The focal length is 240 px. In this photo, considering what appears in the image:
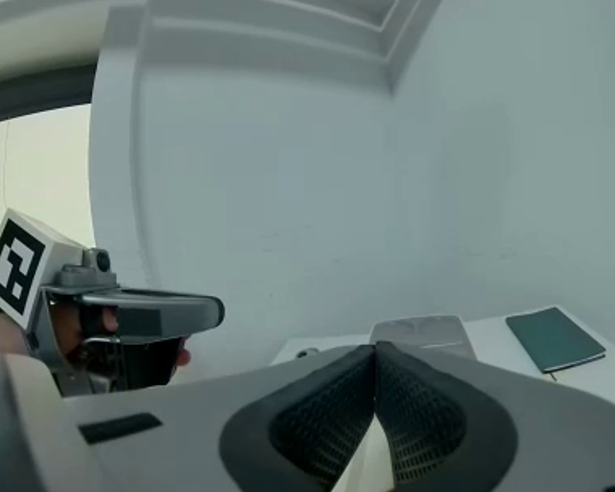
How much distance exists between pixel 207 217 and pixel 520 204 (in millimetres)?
884

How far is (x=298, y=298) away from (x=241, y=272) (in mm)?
187

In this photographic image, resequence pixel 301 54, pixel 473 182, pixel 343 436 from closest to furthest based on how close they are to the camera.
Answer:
pixel 343 436 < pixel 473 182 < pixel 301 54

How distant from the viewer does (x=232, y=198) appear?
27.00 inches

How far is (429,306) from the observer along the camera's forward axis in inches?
37.71

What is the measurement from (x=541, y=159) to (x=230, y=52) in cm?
97.6

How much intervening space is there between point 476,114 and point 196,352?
1.084m

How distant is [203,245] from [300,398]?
65.5cm

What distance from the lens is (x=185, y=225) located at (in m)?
0.643

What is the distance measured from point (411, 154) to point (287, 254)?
2.031 feet

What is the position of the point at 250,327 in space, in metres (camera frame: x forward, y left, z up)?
(0.714, 0.169, -0.232)

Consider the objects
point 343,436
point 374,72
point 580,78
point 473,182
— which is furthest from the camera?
point 374,72

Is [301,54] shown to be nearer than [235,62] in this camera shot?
No

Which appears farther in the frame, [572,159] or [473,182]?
[473,182]

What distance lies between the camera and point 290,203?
0.749 metres

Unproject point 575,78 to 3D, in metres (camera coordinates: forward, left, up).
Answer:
(0.281, -0.632, 0.420)

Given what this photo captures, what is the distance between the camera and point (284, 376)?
0.272ft

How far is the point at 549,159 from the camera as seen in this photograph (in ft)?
1.353

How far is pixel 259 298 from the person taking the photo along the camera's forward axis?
72.4 centimetres

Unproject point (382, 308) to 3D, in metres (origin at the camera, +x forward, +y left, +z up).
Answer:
(0.891, -0.275, -0.242)

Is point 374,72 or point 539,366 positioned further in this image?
point 374,72

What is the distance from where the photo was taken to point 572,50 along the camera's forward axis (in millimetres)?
259

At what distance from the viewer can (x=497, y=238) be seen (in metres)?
0.615
